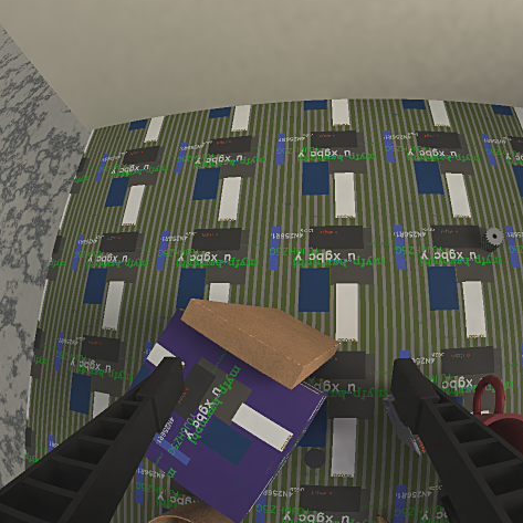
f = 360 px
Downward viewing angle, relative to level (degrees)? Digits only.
66
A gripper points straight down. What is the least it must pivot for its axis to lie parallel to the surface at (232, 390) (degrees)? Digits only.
90
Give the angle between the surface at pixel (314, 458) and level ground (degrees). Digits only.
0
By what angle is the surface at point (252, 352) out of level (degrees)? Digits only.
13
